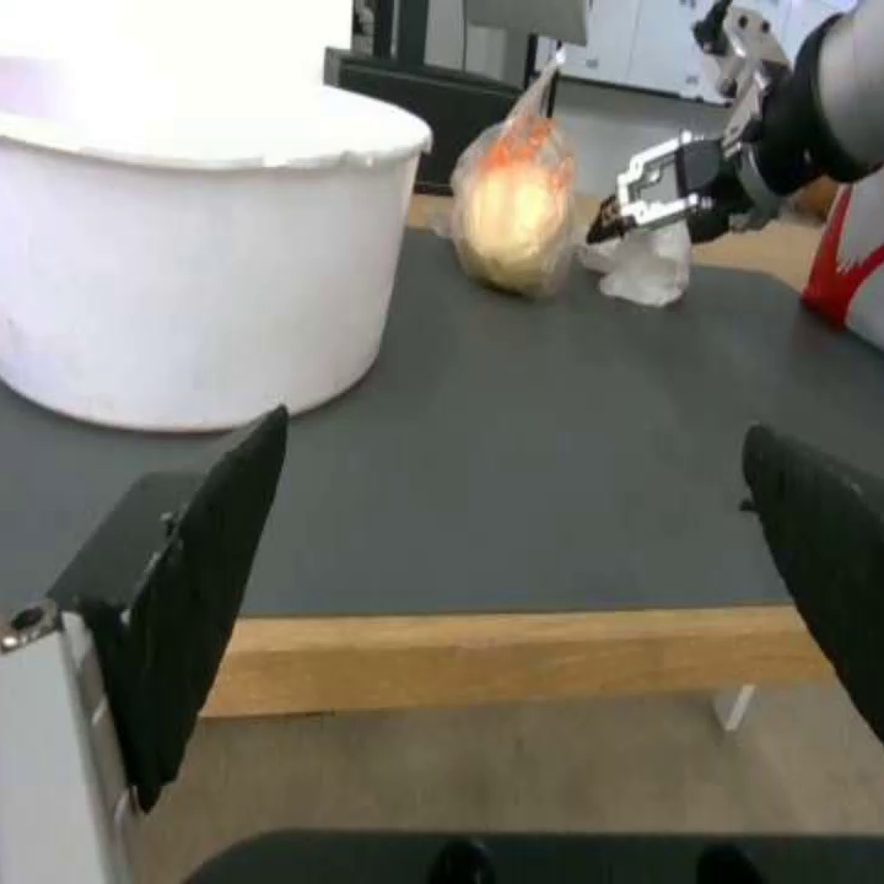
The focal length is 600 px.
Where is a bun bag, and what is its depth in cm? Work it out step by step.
Position in the image: (517, 208)
Opposite edges: (454, 174), (574, 180)
Size in pixels = sqrt((574 - 454)^2 + (180 - 174)^2) = 120 px
Real size ≈ 8.2 cm
Distance = focal length * real size / size in pixels = 600 * 8.2 / 120 = 41.0 cm
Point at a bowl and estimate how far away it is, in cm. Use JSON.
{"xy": [160, 247], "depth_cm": 18.7}
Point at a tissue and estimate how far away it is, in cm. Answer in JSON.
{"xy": [646, 263], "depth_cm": 43.6}
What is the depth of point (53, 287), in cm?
19.0
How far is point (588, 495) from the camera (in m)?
0.24
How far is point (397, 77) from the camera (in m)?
0.60
